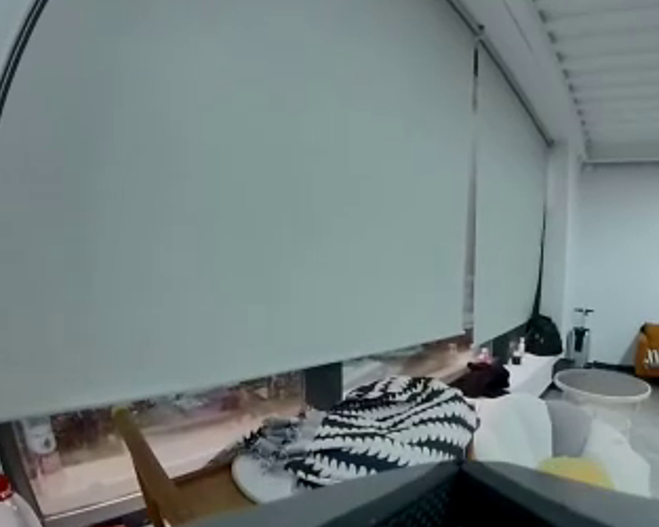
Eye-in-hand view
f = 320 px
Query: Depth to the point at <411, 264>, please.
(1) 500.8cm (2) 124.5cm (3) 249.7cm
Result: 2
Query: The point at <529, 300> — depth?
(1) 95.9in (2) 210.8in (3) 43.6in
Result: 1
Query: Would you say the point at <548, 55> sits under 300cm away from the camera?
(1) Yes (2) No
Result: 1
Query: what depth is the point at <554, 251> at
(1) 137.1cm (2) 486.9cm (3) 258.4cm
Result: 3
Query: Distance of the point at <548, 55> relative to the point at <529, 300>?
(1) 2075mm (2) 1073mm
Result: 1
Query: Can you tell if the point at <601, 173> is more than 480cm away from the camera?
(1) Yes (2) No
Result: 2
